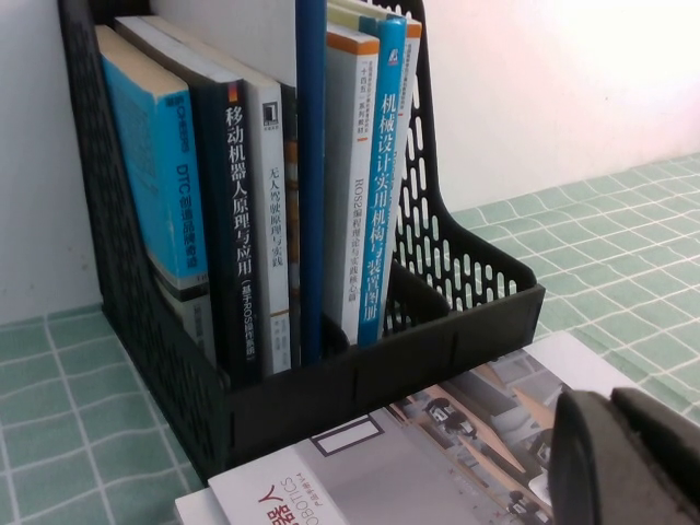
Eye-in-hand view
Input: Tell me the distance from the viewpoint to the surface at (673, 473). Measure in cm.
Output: About 9.0 centimeters from the camera.
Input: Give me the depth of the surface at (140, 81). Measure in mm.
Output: 358 millimeters.
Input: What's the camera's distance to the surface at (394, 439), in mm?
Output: It's roughly 418 millimeters from the lens.
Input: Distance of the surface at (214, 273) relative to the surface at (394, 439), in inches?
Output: I'd say 6.0 inches.
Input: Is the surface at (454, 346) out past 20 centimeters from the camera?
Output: yes
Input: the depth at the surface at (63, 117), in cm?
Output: It's 52.3 centimeters away.
